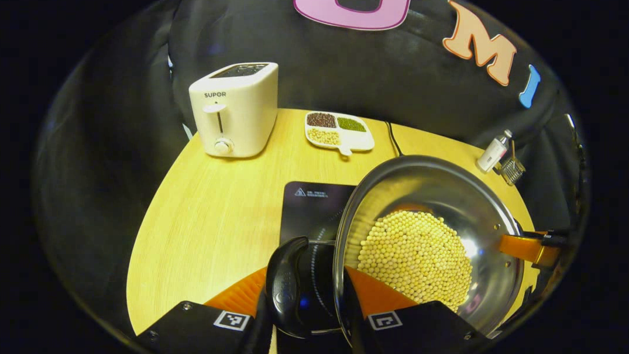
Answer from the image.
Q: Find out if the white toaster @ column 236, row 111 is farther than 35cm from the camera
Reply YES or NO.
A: NO
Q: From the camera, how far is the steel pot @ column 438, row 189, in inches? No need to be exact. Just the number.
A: 8
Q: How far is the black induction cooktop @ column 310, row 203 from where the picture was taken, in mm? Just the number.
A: 220
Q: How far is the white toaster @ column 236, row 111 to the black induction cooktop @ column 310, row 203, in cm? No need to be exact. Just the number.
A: 19
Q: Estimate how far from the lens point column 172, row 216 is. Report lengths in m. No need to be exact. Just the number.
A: 0.22
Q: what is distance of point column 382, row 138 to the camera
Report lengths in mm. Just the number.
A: 439
